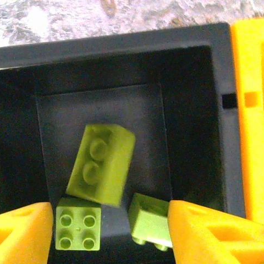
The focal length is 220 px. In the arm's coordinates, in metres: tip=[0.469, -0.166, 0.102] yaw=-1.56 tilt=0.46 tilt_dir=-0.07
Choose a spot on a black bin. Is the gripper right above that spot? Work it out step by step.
Black bin: at (92, 46)
Where the gripper would land: (106, 188)
Offset right in the image ≈ -0.006 m
Offset up in the image ≈ 0.073 m
Image right, in the arm's axes = (cos(yaw), sin(yaw)) = (cos(-1.56), sin(-1.56)) = (0.011, -1.000)
Image up, in the arm's axes = (-sin(yaw), cos(yaw)) = (1.000, 0.011)
Move = offset right × image right + offset up × image up = -0.006 × (0.011, -1.000) + 0.073 × (1.000, 0.011) = (0.073, 0.007) m
Goal = tip + move = (0.469, -0.166) + (0.073, 0.007) = (0.542, -0.159) m
Distance to move = √(0.073² + 0.007²) = 0.073 m
Lined up (within 0.02 m)? 0.073 ≥ 0.02, so no
